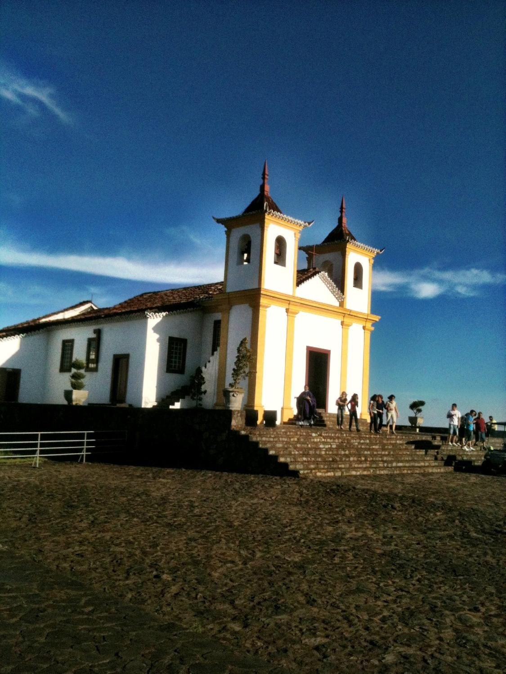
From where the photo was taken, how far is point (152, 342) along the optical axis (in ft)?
72.0

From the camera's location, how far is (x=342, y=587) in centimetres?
598

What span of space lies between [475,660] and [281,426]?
14.7 m

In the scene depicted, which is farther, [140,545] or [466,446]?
[466,446]

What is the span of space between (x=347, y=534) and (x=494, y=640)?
3.69 m

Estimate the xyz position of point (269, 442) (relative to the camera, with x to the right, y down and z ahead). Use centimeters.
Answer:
(42, 268, 1557)

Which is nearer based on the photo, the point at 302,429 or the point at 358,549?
the point at 358,549

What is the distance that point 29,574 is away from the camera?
6.04 meters

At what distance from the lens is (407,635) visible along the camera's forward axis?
4.80m

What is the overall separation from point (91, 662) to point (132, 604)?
1.23 meters

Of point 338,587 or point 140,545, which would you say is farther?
point 140,545

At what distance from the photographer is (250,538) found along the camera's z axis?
25.8 ft

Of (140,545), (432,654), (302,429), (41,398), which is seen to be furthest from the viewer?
(41,398)

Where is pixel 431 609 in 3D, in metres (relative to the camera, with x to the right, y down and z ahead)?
(1.58, 2.43, 5.43)

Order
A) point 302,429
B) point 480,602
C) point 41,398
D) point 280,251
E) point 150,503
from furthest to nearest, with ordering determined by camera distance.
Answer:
point 41,398, point 280,251, point 302,429, point 150,503, point 480,602

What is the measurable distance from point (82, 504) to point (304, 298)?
13532 millimetres

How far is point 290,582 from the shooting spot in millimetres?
6062

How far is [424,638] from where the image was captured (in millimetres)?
4754

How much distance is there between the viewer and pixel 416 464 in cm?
1773

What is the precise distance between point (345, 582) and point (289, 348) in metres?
15.3

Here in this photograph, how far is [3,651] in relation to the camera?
4.18 meters

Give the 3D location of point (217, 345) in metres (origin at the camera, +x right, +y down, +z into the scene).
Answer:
(-1.33, 0.31, 22.83)

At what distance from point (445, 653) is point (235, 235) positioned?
18.7 meters
